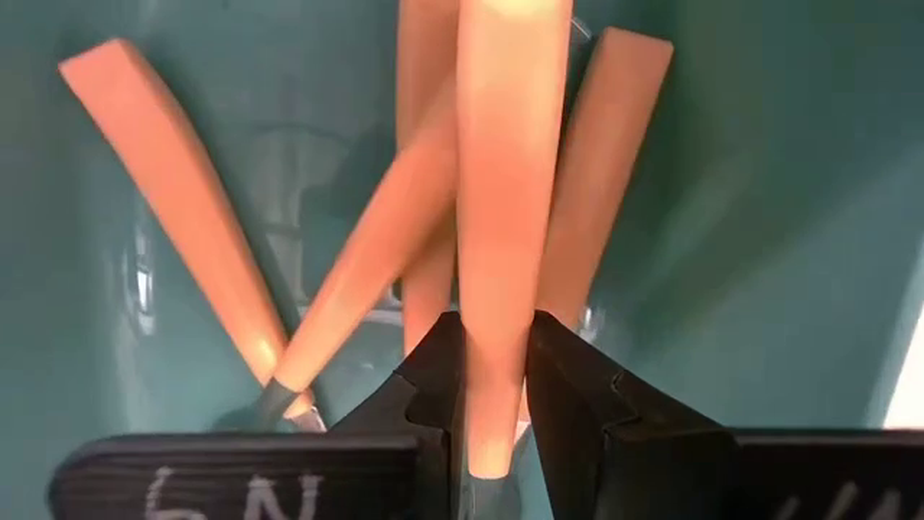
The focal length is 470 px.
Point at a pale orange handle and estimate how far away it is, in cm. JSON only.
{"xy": [117, 85], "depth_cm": 11.4}
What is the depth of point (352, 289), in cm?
11.6
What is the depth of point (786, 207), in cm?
9.3
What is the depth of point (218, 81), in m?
0.125
